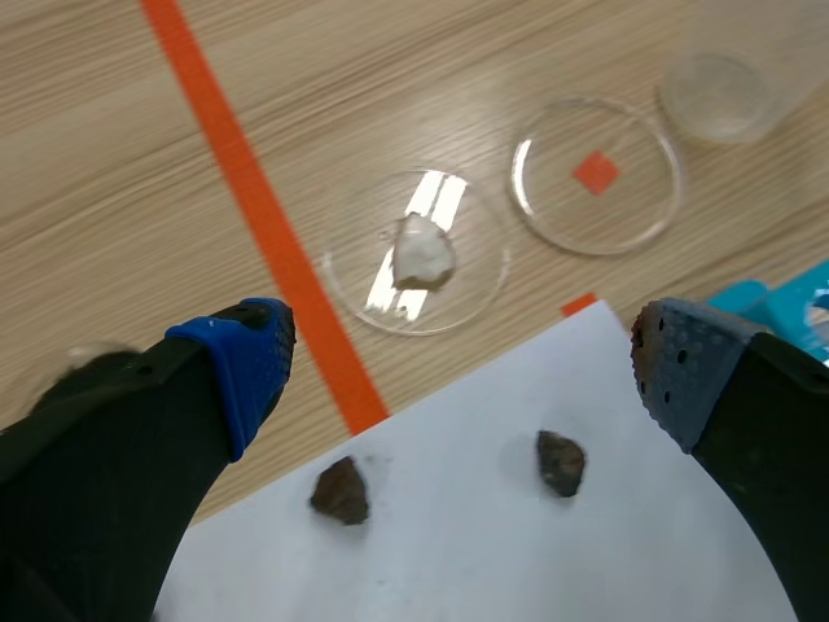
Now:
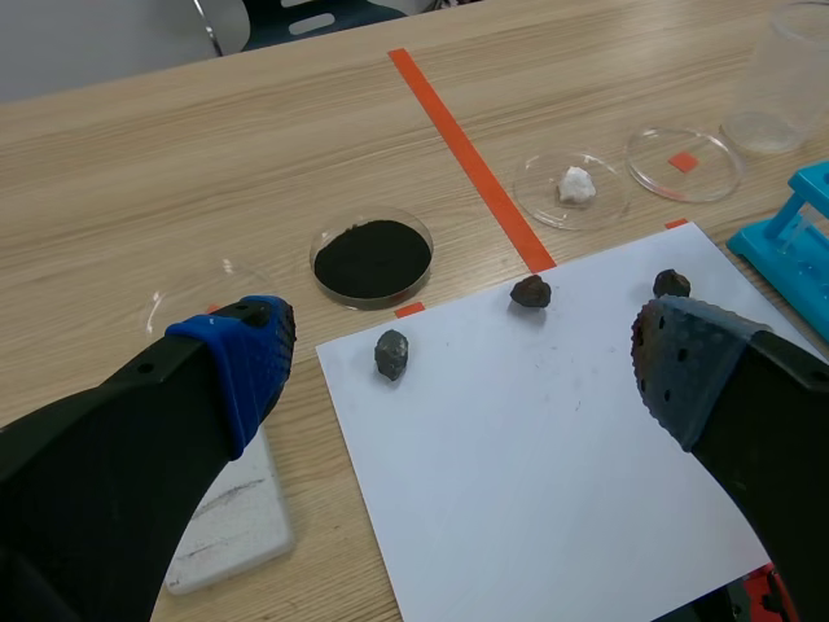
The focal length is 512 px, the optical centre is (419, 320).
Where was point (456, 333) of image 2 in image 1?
[232, 574]
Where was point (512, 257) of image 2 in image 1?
[320, 405]
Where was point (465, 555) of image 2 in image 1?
out of view
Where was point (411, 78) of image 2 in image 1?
[163, 23]
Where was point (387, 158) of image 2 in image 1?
[123, 212]
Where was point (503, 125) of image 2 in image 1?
[313, 117]
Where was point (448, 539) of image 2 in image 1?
out of view
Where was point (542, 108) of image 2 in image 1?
[377, 72]
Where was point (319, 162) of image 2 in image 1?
[8, 232]
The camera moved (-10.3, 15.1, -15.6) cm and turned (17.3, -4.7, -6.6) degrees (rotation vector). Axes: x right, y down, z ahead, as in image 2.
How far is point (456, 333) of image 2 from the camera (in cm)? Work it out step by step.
Same point in image 1: (232, 574)
Lens distortion: small
Without the rotation = (232, 574) rotated by (-17.3, 4.7, 6.6) degrees = (200, 766)
Parallax in y = 766 − 333 = 433 px
Pixels from centre = 766 − 320 = 446 px
Depth = (focal length × move down − pixels from centre × move ahead) ÷ parallax = (512 × 15.1 − 446 × (-15.6)) ÷ 433 = (7731.2 − (-6957.6)) ÷ 433 = 14688.8 ÷ 433 = 33.9 cm
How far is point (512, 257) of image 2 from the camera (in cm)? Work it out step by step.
Same point in image 1: (320, 405)
Lens distortion: small
Without the rotation = (320, 405) rotated by (-17.3, 4.7, 6.6) degrees = (336, 564)
Parallax in y = 564 − 257 = 307 px
Pixels from centre = 564 − 320 = 244 px
Depth = (focal length × move down − pixels from centre × move ahead) ÷ parallax = (512 × 15.1 − 244 × (-15.6)) ÷ 307 = (7731.2 − (-3806.4)) ÷ 307 = 11537.6 ÷ 307 = 37.6 cm
